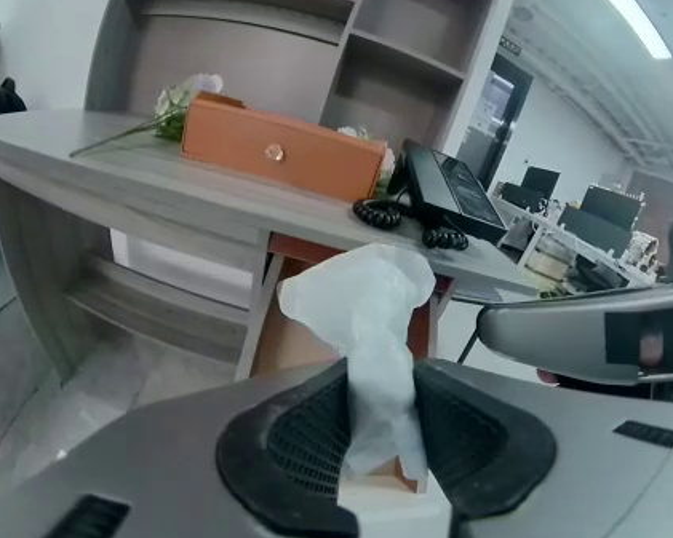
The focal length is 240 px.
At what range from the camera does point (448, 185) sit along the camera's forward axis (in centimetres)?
26.8

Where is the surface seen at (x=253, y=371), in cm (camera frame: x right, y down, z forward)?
(-8.1, 9.9, 22.8)

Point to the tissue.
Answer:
(368, 308)

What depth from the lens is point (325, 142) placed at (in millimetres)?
247

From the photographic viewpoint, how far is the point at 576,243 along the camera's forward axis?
5.001ft

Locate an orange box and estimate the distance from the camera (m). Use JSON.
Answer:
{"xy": [283, 155], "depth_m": 0.255}

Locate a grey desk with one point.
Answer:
[112,158]

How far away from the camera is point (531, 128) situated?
2.391 m

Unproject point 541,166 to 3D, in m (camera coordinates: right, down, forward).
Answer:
(3.103, -1.529, 2.645)

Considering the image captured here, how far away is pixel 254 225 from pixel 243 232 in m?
0.060

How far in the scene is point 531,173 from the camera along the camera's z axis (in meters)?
2.321

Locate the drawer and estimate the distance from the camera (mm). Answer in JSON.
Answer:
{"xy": [290, 329], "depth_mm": 284}

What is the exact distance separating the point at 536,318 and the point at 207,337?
657 millimetres

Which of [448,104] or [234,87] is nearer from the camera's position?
[448,104]

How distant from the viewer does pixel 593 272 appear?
177.0 centimetres

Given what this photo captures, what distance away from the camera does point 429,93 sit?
18.06 inches

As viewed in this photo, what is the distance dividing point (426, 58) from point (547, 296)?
9.341 ft

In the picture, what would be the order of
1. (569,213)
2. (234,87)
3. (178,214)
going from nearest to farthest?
(178,214)
(234,87)
(569,213)

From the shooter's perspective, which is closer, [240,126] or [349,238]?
[349,238]

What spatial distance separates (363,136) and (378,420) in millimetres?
491

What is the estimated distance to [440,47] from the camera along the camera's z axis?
1.303 feet
